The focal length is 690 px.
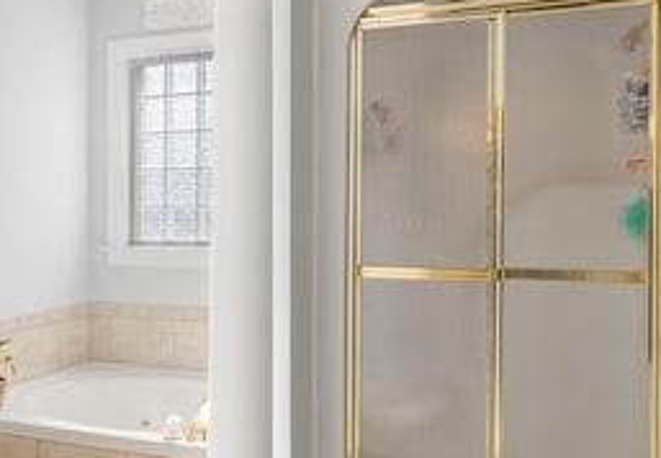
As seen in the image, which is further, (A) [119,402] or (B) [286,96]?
(A) [119,402]

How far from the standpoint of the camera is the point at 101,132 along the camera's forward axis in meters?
3.78

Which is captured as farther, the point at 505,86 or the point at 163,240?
the point at 163,240

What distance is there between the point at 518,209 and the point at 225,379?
3.57ft

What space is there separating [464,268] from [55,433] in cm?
167

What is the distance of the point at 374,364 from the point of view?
7.90ft

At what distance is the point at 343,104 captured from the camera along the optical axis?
2379 mm

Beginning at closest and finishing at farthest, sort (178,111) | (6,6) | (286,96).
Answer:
(286,96)
(6,6)
(178,111)

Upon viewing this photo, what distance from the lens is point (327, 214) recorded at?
240cm

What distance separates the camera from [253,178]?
188 cm

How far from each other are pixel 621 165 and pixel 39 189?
2.62 metres

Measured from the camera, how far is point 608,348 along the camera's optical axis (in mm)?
2276

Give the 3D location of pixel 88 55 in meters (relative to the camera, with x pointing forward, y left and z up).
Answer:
(3.75, 1.39, 0.99)

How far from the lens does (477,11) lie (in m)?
2.32

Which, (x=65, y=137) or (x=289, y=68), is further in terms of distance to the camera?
(x=65, y=137)

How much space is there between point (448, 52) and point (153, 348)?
7.41 ft

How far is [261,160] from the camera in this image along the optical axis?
6.18 ft

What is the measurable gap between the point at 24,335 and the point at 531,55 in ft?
8.42

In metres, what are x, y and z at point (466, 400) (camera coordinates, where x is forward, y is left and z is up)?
(2.39, -0.43, -0.56)

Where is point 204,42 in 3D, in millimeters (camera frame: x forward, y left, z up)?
(3609, 692, 1000)

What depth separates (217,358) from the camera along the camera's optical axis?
6.25 feet

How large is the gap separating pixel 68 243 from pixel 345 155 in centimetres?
194

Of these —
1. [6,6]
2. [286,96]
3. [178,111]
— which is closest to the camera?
[286,96]
